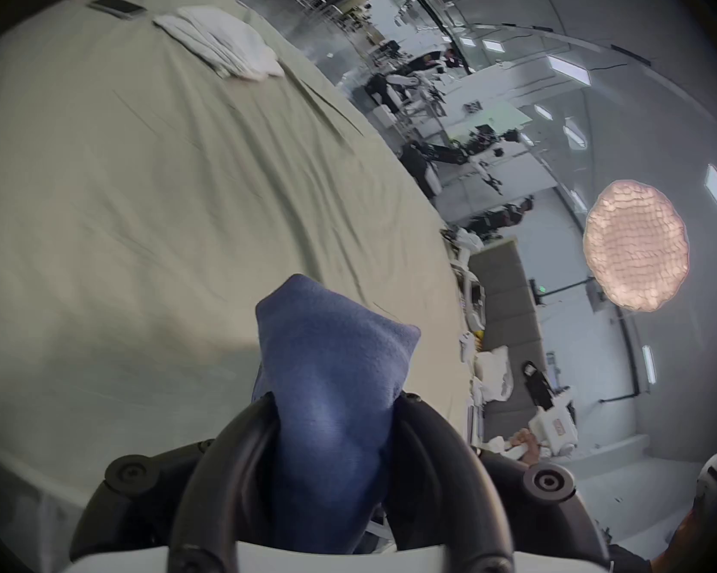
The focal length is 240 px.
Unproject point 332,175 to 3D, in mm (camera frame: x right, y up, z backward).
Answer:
(-51, 229, -467)

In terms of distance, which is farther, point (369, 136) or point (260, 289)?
point (369, 136)

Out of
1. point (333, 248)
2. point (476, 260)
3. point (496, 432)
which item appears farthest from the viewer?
point (476, 260)

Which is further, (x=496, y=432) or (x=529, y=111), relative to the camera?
(x=529, y=111)

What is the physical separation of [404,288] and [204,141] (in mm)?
513

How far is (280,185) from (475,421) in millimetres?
1091

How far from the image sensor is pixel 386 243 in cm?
57.6

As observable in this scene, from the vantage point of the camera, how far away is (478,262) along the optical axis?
56.25 inches

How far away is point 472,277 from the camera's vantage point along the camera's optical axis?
3.765 feet

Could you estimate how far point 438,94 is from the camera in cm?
289.8

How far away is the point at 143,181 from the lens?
169 millimetres

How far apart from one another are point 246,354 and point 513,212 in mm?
4865

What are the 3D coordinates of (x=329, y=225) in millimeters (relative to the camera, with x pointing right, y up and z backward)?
(-50, 106, -411)

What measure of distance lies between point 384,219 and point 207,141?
0.46 meters

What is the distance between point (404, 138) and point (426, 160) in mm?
1303

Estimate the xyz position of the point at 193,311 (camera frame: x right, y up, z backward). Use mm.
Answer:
(-156, -24, -197)

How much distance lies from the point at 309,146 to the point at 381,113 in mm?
3207

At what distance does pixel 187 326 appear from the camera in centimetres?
18.8

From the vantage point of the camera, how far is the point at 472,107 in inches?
164.66

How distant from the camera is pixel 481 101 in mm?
4040

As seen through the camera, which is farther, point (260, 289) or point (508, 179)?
point (508, 179)

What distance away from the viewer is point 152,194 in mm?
177

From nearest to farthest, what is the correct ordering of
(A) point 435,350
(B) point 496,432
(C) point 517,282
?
(A) point 435,350 → (B) point 496,432 → (C) point 517,282
